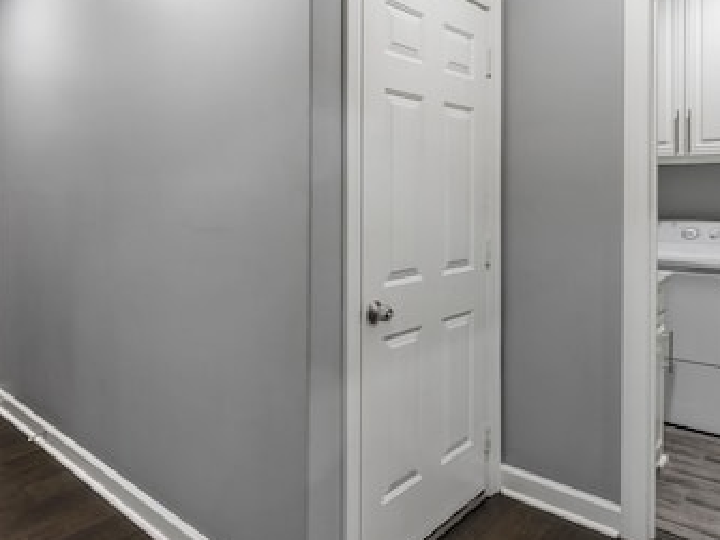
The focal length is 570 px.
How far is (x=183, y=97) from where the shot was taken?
1.94 meters

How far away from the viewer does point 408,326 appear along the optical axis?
1991 millimetres

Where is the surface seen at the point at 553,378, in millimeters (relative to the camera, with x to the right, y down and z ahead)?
(766, 416, 2390)

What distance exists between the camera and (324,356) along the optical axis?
66.6 inches

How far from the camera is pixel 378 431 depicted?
1.92m

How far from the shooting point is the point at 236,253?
1.81 metres

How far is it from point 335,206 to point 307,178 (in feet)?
0.46

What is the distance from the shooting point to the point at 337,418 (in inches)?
69.6

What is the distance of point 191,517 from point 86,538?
18.2 inches

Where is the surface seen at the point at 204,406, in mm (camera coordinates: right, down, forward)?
(-533, 451, 1997)

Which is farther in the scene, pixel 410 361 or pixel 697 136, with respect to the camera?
pixel 697 136

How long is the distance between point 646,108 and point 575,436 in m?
1.27

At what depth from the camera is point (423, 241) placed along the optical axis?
2.03 m

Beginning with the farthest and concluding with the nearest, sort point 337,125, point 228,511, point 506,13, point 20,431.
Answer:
1. point 20,431
2. point 506,13
3. point 228,511
4. point 337,125

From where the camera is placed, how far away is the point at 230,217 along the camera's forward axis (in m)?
1.82

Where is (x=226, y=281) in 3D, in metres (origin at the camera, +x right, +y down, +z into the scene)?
(-0.44, 0.03, 1.86)

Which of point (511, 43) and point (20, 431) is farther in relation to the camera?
point (20, 431)

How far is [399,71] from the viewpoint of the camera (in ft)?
6.06

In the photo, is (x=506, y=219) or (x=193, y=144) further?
(x=506, y=219)

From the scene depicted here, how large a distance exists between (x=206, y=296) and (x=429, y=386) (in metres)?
0.85

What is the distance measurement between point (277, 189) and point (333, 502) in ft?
3.06

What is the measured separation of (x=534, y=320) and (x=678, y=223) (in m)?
1.76

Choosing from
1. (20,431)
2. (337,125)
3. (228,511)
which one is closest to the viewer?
(337,125)
